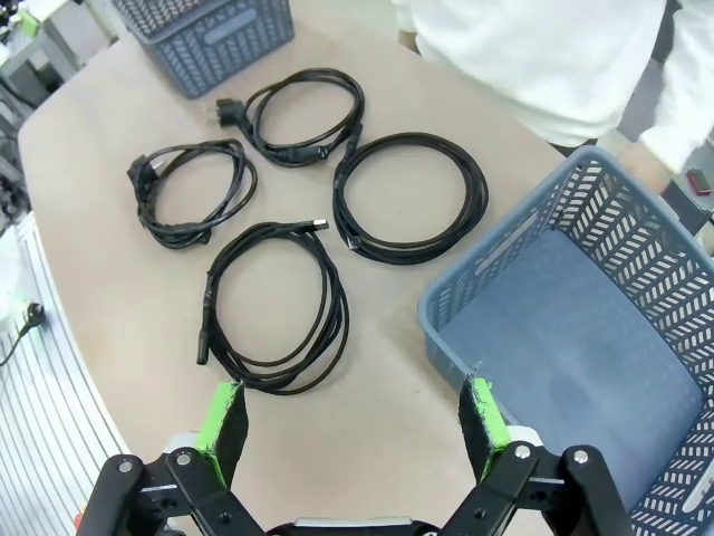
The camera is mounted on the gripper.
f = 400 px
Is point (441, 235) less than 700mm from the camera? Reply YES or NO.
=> YES
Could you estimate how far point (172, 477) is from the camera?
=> approx. 94mm
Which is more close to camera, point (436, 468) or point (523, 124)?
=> point (436, 468)
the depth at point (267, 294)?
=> approx. 410mm
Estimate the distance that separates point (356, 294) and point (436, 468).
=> approx. 185mm
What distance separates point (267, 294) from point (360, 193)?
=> approx. 150mm
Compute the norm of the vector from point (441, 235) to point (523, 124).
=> approx. 212mm
